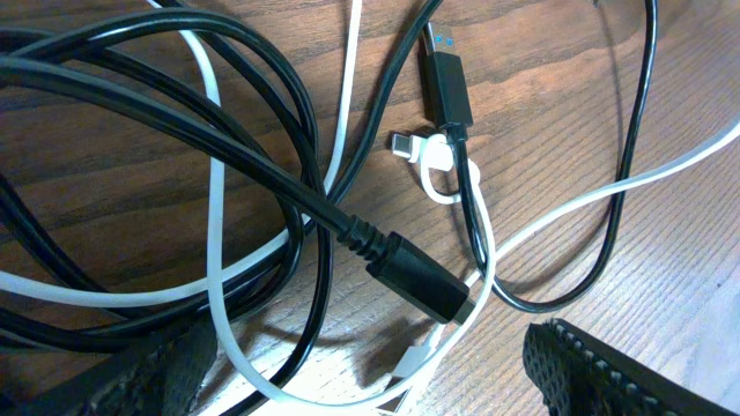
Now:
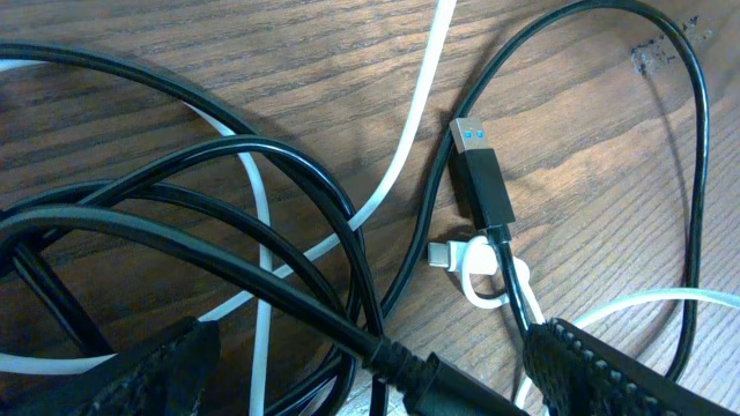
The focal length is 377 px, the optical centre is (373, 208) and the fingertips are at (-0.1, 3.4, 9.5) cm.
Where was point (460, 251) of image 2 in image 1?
[421, 145]
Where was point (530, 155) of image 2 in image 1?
[478, 67]
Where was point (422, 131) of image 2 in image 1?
[372, 29]
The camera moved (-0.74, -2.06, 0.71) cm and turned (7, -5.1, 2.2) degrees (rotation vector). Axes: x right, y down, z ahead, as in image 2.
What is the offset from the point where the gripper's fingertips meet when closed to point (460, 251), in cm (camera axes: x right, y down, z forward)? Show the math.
Same point in image 1: (421, 145)
Lens distortion: small
Corrected for the turn = (421, 145) rotated by (-7, 5.1, -2.2) degrees = (453, 189)
Disparity in y = 189 − 251 = -62 px
Pixels from centre = 189 − 208 = -19 px
Depth = (focal length × move down − pixels from centre × move ahead) ÷ disparity = (377 × (-2.06) − (-19) × 0.71) ÷ (-62) = (-776.62 − (-13.49)) ÷ (-62) = -763.13 ÷ (-62) = 12.3 cm
Right of the camera = (x − centre x) × depth ÷ focal length = (460 − 373) × 12.3 ÷ 377 = 2.8 cm
Down from the camera = (y − centre y) × depth ÷ focal length = (251 − 208) × 12.3 ÷ 377 = 1.4 cm
Offset = (right, down, depth) − fingertips = (2.8, 1.4, 12.3) − (-0.1, 3.4, 9.5) = (2.9, -2.0, 2.8) cm
Between the fingers? no
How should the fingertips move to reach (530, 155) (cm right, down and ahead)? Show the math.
Same point in image 1: (478, 67)
Lens distortion: small
Corrected for the turn = (478, 67) rotated by (-7, 5.1, -2.2) degrees = (506, 110)
Disparity in y = 110 − 155 = -45 px
Pixels from centre = 110 − 208 = -98 px
Depth = (focal length × move down − pixels from centre × move ahead) ÷ disparity = (377 × (-2.06) − (-98) × 0.71) ÷ (-45) = (-776.62 − (-69.58)) ÷ (-45) = -707.04 ÷ (-45) = 15.7 cm
Right of the camera = (x − centre x) × depth ÷ focal length = (530 − 373) × 15.7 ÷ 377 = 6.5 cm
Down from the camera = (y − centre y) × depth ÷ focal length = (155 − 208) × 15.7 ÷ 377 = -2.2 cm
Offset = (right, down, depth) − fingertips = (6.5, -2.2, 15.7) − (-0.1, 3.4, 9.5) = (6.6, -5.6, 6.2) cm
Between the fingers? no
